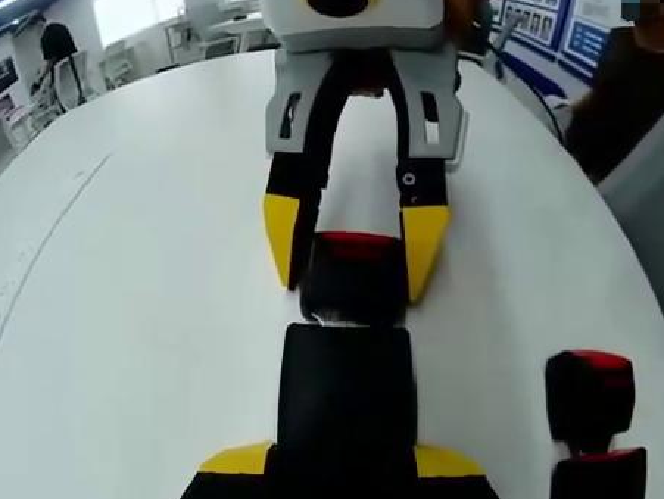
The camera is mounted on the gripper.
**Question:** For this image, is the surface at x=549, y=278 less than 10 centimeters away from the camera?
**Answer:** nope

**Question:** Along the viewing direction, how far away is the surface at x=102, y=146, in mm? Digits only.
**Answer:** 336

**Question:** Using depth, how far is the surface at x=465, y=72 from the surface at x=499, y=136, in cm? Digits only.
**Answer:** 26.7

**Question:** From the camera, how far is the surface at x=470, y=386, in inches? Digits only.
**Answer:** 5.1

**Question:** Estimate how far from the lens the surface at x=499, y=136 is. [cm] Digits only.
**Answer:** 29.3

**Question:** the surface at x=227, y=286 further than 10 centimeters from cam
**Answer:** yep

